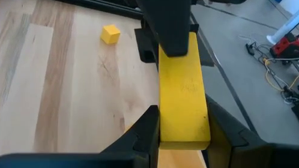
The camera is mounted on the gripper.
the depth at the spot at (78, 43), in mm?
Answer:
About 422 millimetres.
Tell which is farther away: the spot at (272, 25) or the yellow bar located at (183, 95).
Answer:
The spot at (272, 25) is more distant.
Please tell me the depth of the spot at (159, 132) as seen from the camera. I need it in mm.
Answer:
The depth is 93 millimetres.
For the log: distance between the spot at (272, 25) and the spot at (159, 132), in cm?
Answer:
Straight line: 389.3 centimetres.
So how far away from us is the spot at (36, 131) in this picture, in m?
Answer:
It's 0.282 metres away.
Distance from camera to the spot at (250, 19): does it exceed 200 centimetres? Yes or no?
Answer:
yes
